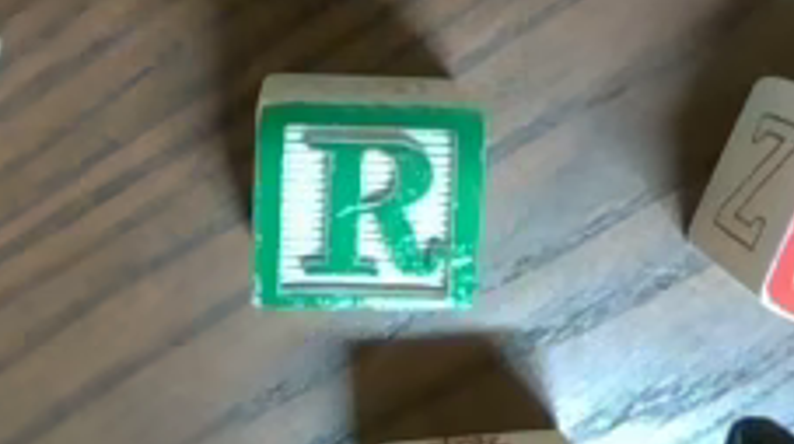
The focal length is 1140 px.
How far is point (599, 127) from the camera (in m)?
0.18
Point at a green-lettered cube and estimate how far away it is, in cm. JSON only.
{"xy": [369, 145], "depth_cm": 14.7}
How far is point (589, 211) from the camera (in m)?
0.18
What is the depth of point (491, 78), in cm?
17.6
